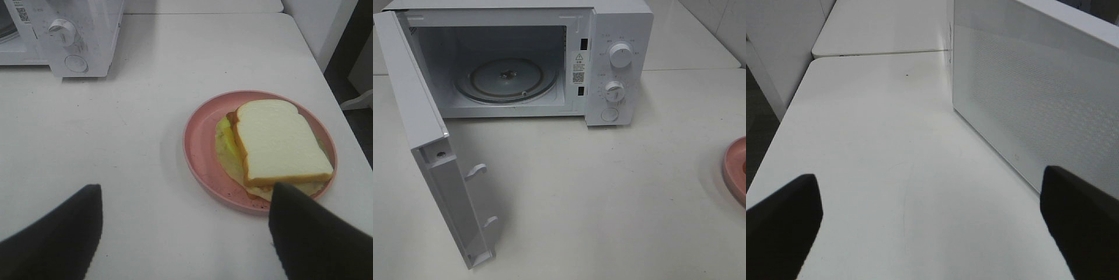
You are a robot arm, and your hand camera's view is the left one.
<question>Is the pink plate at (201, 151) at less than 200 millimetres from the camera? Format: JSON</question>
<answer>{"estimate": false}</answer>
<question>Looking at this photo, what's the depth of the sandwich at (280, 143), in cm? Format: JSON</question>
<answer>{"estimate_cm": 37.8}</answer>
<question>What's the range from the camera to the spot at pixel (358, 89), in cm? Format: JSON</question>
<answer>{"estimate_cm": 146.6}</answer>
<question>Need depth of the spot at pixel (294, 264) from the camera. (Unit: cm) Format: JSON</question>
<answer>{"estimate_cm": 10.0}</answer>
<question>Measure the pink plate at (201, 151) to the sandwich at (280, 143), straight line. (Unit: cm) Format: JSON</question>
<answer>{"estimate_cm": 11.0}</answer>
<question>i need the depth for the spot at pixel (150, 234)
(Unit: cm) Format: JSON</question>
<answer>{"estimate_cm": 35.3}</answer>
